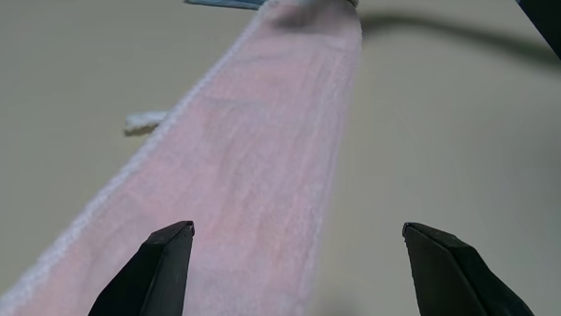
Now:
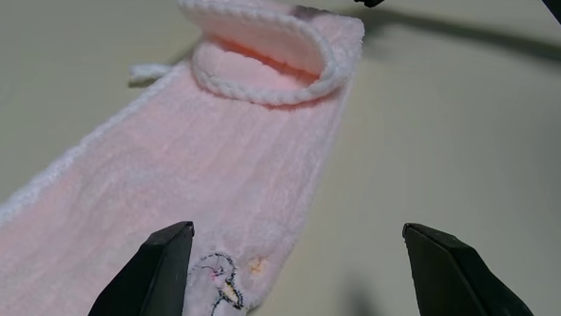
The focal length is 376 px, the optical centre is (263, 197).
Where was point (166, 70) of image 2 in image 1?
[163, 117]
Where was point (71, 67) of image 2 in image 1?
[67, 115]
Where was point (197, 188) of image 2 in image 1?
[205, 258]
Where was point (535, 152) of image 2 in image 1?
[531, 187]
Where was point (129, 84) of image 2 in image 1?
[126, 133]
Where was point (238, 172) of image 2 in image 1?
[243, 236]
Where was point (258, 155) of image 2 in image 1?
[262, 214]
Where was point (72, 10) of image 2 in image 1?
[63, 48]
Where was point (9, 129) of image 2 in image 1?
[11, 193]
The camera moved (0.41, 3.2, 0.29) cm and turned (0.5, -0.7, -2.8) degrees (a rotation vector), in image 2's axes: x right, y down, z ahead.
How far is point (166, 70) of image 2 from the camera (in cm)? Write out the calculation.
In image 1: (163, 117)
Lens distortion: small
With the camera's turn undone = (163, 117) rotated by (-0.5, 0.7, 2.8) degrees = (172, 116)
Disparity in y = 116 - 70 = 46 px
Pixels from centre = 116 - 197 = -81 px
Depth = (focal length * move down - pixels from centre * move ahead) / disparity = (376 * 3.2 - (-81) * 0.29) / 46 = (1203.2 - (-23.49)) / 46 = 1226.69 / 46 = 26.7 cm
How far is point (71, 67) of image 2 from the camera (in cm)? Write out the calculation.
In image 1: (67, 115)
Lens distortion: small
With the camera's turn undone = (67, 115) rotated by (-0.5, 0.7, 2.8) degrees = (77, 110)
Disparity in y = 110 - 67 = 43 px
Pixels from centre = 110 - 197 = -87 px
Depth = (focal length * move down - pixels from centre * move ahead) / disparity = (376 * 3.2 - (-87) * 0.29) / 43 = (1203.2 - (-25.23)) / 43 = 1228.43 / 43 = 28.6 cm
